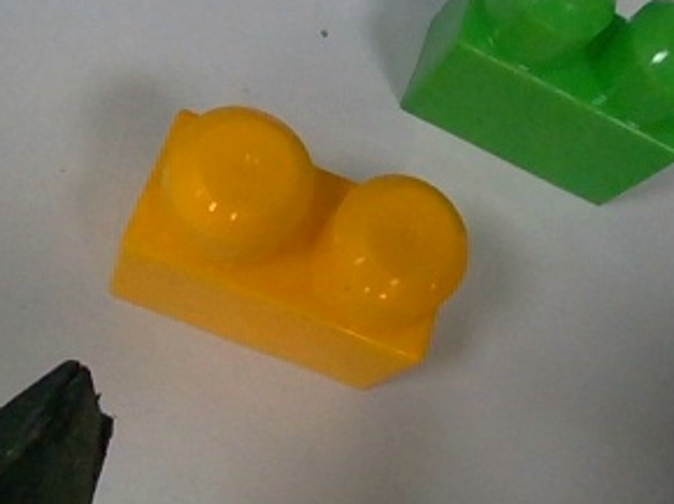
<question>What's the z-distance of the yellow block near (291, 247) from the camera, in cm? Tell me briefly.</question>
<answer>It's about 17.5 cm away.</answer>
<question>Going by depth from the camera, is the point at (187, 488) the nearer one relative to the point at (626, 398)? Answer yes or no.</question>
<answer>yes</answer>
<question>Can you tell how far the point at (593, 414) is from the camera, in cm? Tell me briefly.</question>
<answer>Approximately 23.5 cm.</answer>
